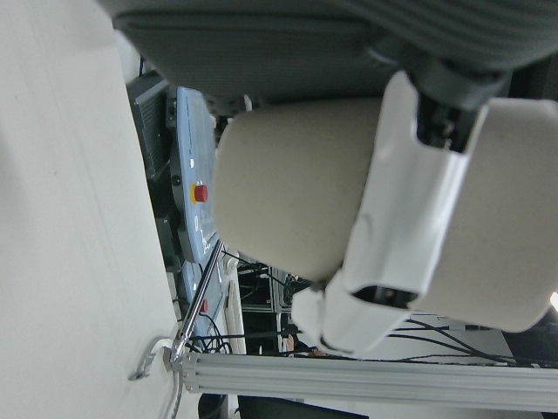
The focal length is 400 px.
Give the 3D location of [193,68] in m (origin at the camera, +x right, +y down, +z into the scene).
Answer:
(-0.019, -0.030, 0.086)

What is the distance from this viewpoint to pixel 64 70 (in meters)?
0.356

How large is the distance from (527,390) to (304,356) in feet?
1.106

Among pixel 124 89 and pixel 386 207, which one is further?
pixel 124 89

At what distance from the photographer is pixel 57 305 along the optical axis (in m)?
0.352

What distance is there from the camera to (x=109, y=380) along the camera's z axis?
442mm

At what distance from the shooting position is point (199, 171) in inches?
27.27

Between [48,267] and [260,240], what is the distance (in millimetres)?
308

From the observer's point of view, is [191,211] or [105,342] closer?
[105,342]

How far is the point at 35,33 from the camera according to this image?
32.0 centimetres

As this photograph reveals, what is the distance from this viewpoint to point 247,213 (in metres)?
0.103

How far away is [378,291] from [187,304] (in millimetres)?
675

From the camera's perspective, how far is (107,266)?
1.424 ft

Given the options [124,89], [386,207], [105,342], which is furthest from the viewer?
[124,89]

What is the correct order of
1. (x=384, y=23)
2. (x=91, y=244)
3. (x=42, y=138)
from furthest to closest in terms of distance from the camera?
(x=91, y=244), (x=42, y=138), (x=384, y=23)

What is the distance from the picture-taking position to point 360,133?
0.311 feet

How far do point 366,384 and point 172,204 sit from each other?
0.416 m

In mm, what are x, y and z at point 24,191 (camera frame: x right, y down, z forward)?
(-199, -13, 313)

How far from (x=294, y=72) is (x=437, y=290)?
0.191 ft

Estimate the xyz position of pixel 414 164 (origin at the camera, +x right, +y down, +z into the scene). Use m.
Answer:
(0.025, -0.008, 0.076)

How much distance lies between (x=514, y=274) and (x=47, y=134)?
0.359m

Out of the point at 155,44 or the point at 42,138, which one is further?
the point at 42,138

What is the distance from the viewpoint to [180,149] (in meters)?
0.596
